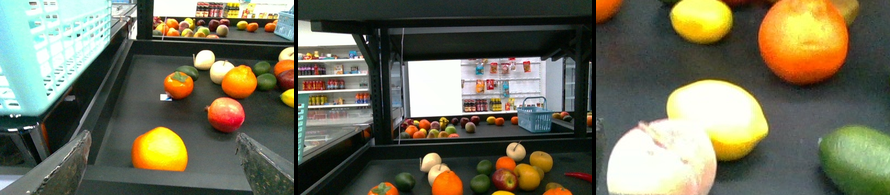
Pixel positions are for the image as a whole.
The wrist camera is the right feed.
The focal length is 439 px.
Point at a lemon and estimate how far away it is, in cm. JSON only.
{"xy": [700, 19], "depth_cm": 55.1}
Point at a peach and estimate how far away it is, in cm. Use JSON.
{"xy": [663, 161], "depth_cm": 30.6}
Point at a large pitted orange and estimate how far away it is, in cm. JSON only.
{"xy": [802, 37], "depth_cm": 45.7}
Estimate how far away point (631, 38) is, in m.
0.582
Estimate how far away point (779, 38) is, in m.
0.466
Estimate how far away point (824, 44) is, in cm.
45.5
